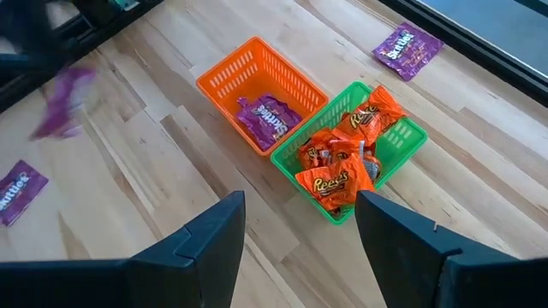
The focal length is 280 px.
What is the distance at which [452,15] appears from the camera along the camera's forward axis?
149.1 centimetres

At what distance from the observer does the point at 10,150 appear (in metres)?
0.451

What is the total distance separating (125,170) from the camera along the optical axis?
0.413 meters

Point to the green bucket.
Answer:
(401, 146)

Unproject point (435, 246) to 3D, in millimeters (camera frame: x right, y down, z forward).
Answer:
(35, 21, 63)

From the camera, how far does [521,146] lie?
0.357 meters

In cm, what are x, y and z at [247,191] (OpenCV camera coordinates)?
(-4.6, 4.9, 38.0)

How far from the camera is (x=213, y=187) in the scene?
1.271ft

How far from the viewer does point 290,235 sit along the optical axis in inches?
13.92

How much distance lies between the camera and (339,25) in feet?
1.507

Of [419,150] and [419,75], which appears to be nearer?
[419,150]

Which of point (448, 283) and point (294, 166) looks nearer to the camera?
point (448, 283)

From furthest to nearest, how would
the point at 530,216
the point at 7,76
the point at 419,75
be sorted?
the point at 7,76 → the point at 419,75 → the point at 530,216

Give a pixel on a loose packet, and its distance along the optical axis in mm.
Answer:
(408, 49), 419 mm

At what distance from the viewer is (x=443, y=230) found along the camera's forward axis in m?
0.072

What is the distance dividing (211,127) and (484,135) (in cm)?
37.8

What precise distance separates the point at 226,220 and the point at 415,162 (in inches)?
13.63

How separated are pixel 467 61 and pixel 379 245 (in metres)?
0.438

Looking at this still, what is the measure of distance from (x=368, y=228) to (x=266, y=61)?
0.359 metres
